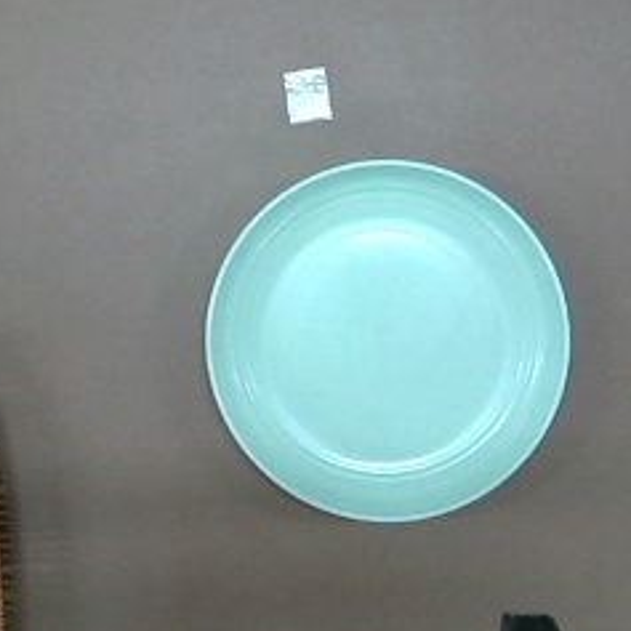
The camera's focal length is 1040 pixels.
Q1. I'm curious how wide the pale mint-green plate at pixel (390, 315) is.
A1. 19.7 cm

